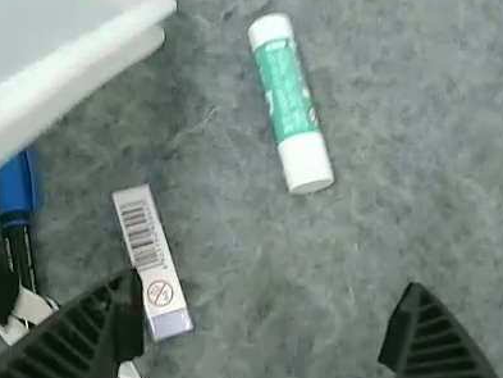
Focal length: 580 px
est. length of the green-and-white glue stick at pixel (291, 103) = 8.5 centimeters
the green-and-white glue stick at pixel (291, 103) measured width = 1.9 centimeters
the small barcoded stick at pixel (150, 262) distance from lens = 22.5 centimeters
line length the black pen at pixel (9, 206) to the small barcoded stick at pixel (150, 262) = 6.0 centimeters
